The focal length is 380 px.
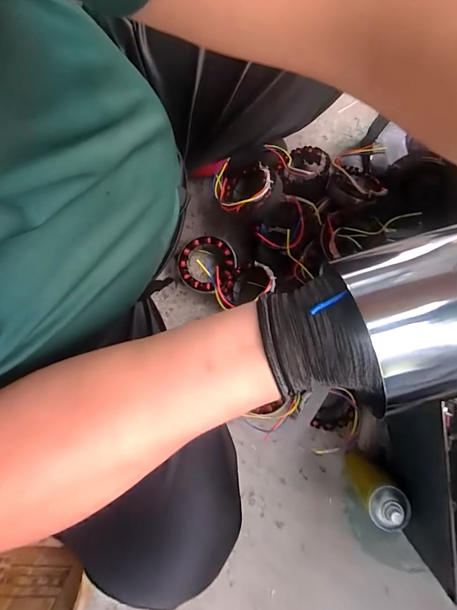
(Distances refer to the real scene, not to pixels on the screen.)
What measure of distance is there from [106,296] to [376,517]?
56.4 centimetres

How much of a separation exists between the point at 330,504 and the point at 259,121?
71.6 cm

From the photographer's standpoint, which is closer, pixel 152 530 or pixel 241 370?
pixel 241 370

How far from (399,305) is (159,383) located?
0.578 feet

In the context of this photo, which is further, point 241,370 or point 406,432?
point 406,432

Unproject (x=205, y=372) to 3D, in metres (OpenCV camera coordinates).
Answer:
(-0.015, 0.043, 0.274)

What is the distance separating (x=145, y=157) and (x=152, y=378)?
0.557 feet

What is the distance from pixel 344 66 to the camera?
4.56 inches

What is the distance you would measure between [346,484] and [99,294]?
0.667 metres

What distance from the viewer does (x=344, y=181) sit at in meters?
0.676

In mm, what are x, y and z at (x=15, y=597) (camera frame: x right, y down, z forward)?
(-345, 457, 714)

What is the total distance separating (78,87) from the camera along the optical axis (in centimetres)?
20.1

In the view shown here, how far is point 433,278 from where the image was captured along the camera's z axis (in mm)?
268

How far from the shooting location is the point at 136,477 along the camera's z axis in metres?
0.290

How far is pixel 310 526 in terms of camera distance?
0.814 metres

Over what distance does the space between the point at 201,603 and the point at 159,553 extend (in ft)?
1.933

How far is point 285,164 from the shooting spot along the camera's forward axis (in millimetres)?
748

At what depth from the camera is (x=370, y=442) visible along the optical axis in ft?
2.496

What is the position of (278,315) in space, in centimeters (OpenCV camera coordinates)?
(3.6, 0.4, 27.7)

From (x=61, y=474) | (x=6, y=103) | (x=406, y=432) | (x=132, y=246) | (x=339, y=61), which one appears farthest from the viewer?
(x=406, y=432)

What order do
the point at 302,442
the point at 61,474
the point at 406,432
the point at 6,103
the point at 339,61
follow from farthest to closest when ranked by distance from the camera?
the point at 302,442
the point at 406,432
the point at 61,474
the point at 6,103
the point at 339,61

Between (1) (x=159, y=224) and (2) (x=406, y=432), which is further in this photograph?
(2) (x=406, y=432)

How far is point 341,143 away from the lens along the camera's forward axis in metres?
0.794
